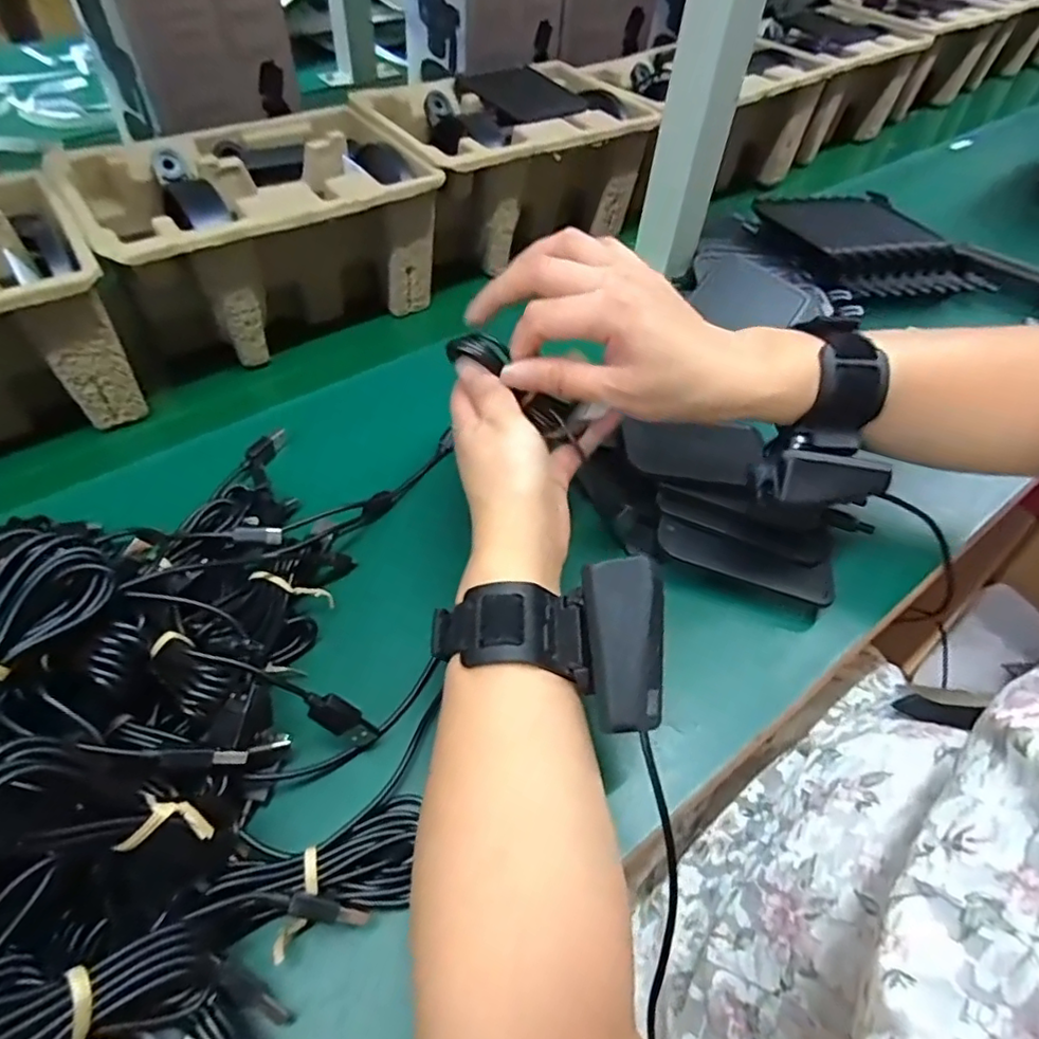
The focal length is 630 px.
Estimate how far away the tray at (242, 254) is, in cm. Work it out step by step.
Edges: (83, 237), (444, 178)
Actual size ≈ 26.8 cm
Size in the image = sqrt((444 - 83)^2 + (237 - 178)^2) = 366 px
Distance = focal length * actual size / size in the image = 630 * 26.8 / 366 = 46.1 cm
